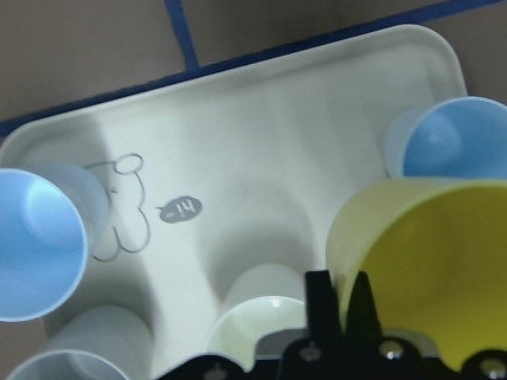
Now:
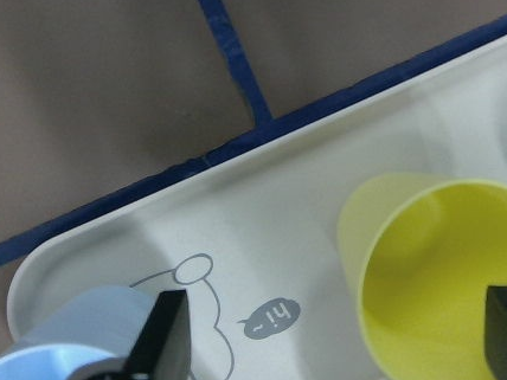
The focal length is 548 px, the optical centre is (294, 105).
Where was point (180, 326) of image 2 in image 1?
on the gripper
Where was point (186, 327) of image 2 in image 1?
on the gripper
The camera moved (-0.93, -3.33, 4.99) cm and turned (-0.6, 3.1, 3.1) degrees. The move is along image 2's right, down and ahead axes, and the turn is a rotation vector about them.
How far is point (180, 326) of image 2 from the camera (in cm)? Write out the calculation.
Same point in image 1: it moves with the camera, so can't triangulate
Depth by eye ~ 13.6 cm
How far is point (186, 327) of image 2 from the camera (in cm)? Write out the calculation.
Same point in image 1: it moves with the camera, so can't triangulate
Depth by eye ~ 14.3 cm
